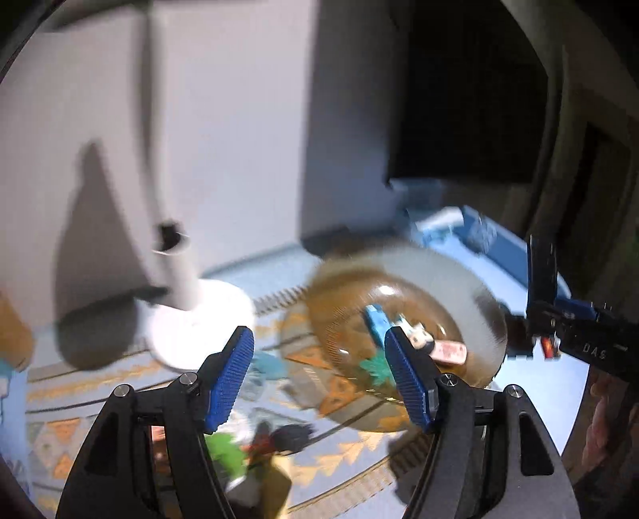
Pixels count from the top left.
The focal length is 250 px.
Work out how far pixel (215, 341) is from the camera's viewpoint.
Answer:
Estimated at 27.9 cm.
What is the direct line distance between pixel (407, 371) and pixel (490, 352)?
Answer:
~24.8 cm
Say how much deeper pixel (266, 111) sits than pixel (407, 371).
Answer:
Around 19.9 cm deeper.
